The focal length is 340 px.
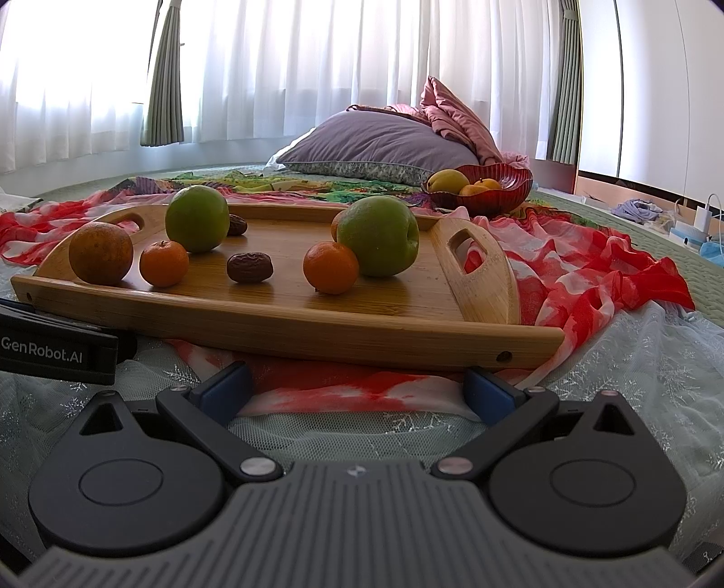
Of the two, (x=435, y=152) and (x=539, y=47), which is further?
(x=539, y=47)

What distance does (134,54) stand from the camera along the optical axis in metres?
1.182

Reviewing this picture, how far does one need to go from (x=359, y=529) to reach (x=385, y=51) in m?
1.835

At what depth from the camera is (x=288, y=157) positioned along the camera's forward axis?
3.543 feet

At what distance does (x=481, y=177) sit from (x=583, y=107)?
50.50 inches

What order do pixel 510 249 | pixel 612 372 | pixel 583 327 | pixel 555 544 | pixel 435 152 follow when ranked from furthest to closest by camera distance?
pixel 435 152, pixel 510 249, pixel 583 327, pixel 612 372, pixel 555 544

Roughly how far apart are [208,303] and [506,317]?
14.5 centimetres

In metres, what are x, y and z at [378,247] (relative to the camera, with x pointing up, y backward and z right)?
(0.026, -0.213, 0.012)

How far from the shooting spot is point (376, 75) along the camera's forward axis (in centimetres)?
145.6

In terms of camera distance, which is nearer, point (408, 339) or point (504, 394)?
point (504, 394)

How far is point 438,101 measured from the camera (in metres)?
1.109

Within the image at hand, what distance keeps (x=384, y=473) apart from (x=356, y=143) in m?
1.062

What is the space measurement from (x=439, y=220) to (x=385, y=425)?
0.286 m

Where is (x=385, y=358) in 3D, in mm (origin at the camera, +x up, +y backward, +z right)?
(-31, -150, 12)

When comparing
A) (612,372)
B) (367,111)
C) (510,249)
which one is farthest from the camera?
(367,111)

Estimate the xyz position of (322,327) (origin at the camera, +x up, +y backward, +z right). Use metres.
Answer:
(-0.017, -0.145, -0.016)

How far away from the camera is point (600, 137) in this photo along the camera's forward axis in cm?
116.3

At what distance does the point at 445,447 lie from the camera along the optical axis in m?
0.108

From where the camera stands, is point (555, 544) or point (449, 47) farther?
point (449, 47)

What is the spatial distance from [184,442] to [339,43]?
1.850 metres

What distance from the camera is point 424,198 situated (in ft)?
1.824

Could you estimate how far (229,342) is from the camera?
15.3 centimetres

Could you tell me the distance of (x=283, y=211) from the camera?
37.3 cm
